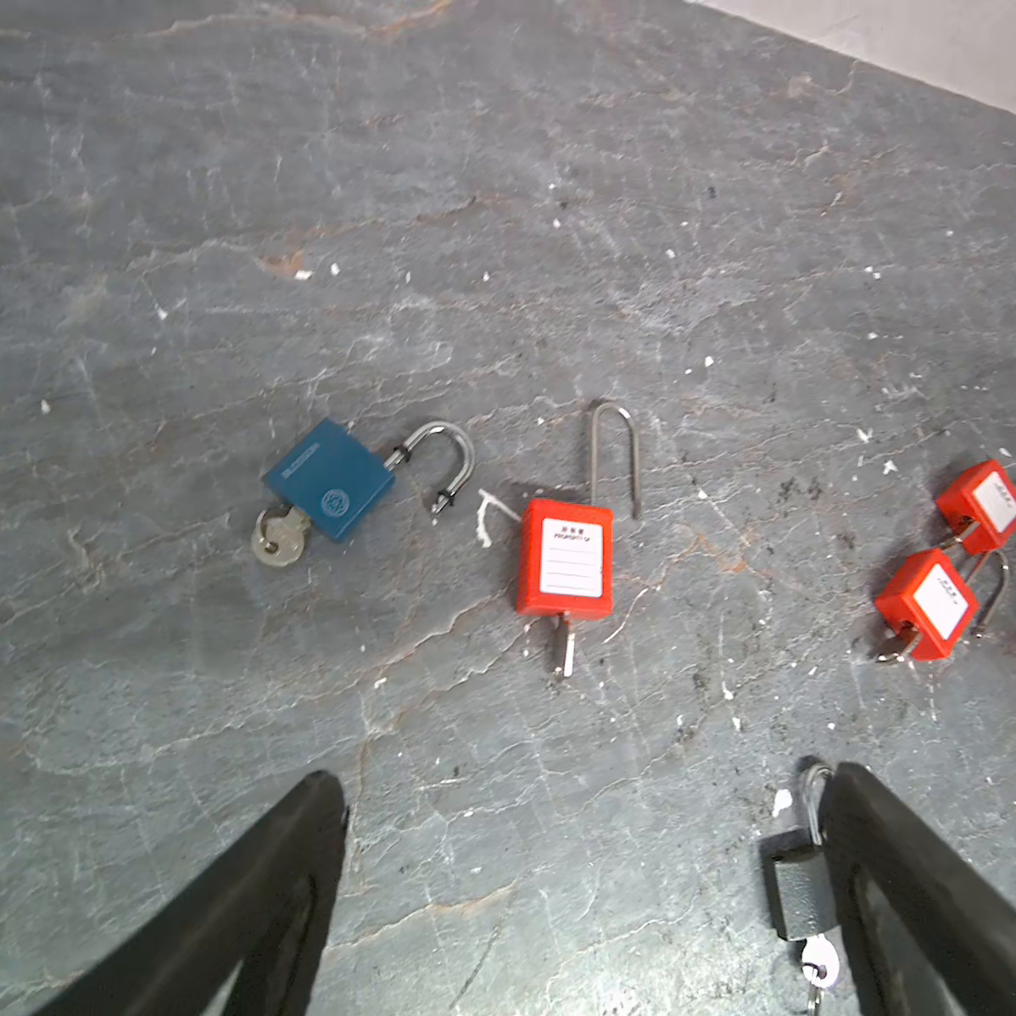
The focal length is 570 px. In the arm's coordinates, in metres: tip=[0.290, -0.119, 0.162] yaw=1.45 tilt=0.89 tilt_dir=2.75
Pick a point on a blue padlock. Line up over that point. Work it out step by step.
Blue padlock: pixel (330, 480)
Where the gripper would land: (460, 764)
Error right in the image ≈ -0.062 m
Error up in the image ≈ 0.100 m
Image right, in the arm's axes = (cos(yaw), sin(yaw)) = (cos(1.45), sin(1.45)) = (0.121, 0.993)
Image up, in the arm's axes = (-sin(yaw), cos(yaw)) = (-0.993, 0.121)
Move = error right · image right + error up · image up = -0.062 · (0.121, 0.993) + 0.100 · (-0.993, 0.121) = (-0.107, -0.049) m
New position = tip + move = (0.290, -0.119) + (-0.107, -0.049) = (0.183, -0.168) m
Length of the move = √((-0.107)² + (-0.049)²) = 0.118 m
Already lined up (within 0.02 m)? 0.118 ≥ 0.02, so no
